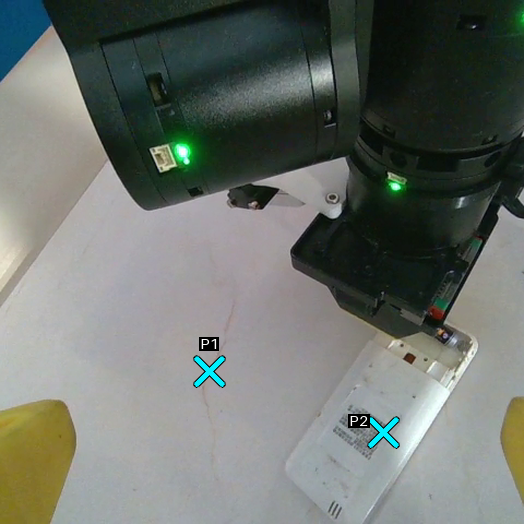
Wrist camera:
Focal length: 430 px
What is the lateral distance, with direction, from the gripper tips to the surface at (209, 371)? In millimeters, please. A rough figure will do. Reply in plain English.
It's 55 mm to the left.
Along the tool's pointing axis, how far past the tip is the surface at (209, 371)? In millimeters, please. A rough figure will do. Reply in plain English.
181 mm along the approach axis.
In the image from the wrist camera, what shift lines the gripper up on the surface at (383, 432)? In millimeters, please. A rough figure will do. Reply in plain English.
Shift 54 mm to the right and 113 mm down.
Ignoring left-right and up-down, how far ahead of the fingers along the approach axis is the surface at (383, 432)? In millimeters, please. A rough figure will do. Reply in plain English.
Estimated 101 mm.
